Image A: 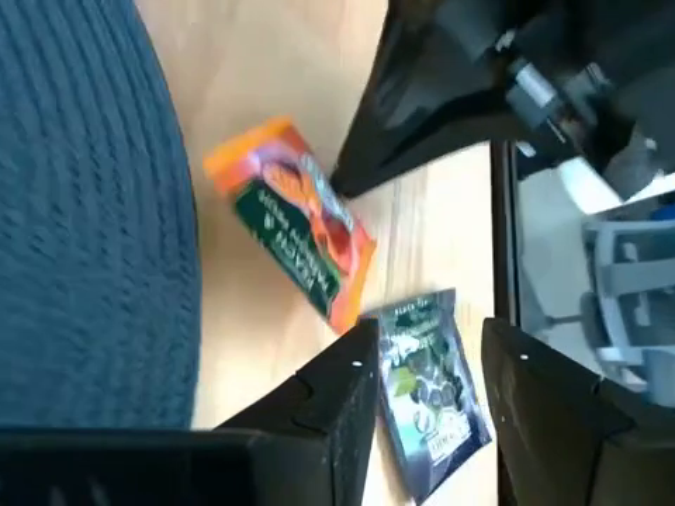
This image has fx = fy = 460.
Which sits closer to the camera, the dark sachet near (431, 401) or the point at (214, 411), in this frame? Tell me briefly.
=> The point at (214, 411) is closest.
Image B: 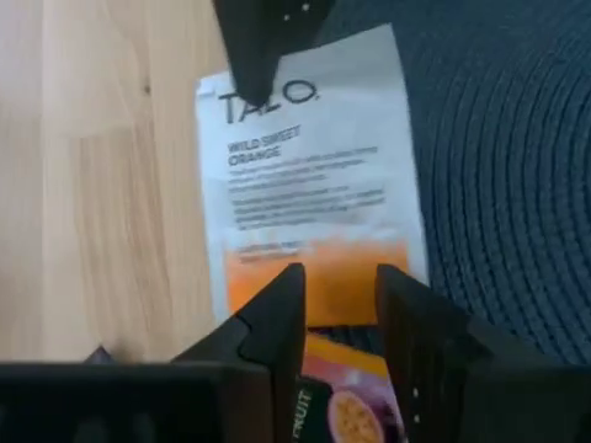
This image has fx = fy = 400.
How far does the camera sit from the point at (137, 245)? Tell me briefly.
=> It's roughly 14.7 cm from the lens.
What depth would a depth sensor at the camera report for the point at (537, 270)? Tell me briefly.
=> Its depth is about 12.6 cm.
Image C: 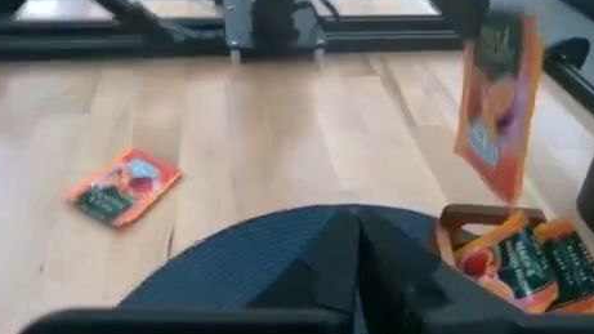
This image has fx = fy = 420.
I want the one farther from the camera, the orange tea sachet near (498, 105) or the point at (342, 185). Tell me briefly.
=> Probably the point at (342, 185).
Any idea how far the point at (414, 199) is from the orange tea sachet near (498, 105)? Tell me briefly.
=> That's roughly 20.3 cm.
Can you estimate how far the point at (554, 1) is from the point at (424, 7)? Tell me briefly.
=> They're about 303.6 cm apart.
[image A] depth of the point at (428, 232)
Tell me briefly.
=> Its depth is about 22.2 cm.
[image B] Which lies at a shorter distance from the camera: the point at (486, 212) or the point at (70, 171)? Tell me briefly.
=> It looks like the point at (486, 212) is nearer.
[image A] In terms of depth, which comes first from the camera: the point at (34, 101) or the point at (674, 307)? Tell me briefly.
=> The point at (34, 101) is the nearer one.
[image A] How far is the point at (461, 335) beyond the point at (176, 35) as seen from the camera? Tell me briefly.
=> 6.9 cm, approximately.
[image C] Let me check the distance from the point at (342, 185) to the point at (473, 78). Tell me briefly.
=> roughly 20.1 cm
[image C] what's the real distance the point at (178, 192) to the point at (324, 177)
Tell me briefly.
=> The distance is about 12.9 cm.
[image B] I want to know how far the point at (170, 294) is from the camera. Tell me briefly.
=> 14.0 cm or so.
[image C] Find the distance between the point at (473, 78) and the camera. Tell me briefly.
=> Depth: 19.3 cm.
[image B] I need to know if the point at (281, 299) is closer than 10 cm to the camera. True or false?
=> True
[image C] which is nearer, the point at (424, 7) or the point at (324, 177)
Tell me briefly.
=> It's the point at (324, 177).
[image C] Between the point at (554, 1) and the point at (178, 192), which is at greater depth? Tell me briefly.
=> The point at (554, 1), by depth.
